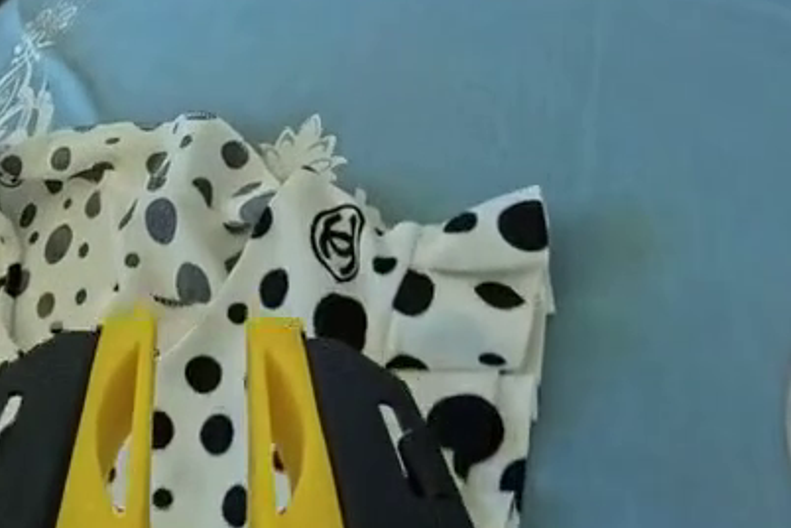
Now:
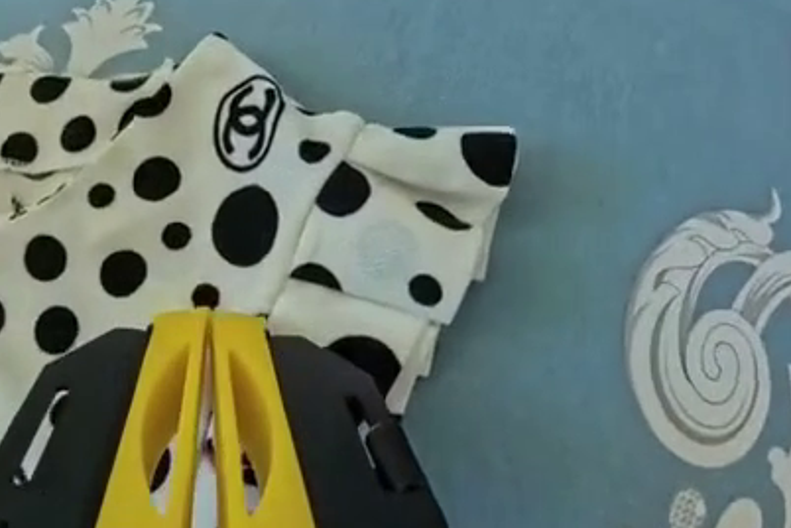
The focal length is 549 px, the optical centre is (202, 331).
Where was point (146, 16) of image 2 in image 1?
[331, 149]
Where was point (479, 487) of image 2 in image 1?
out of view
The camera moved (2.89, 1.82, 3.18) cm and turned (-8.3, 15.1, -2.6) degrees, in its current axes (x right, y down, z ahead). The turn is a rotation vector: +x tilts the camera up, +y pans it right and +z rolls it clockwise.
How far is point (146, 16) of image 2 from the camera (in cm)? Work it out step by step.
Same point in image 1: (331, 149)
Lens distortion: too large to triangulate
Depth ≈ 25.9 cm
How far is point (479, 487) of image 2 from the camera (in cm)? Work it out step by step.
Same point in image 1: out of view, so can't triangulate
Depth ≈ 17.0 cm
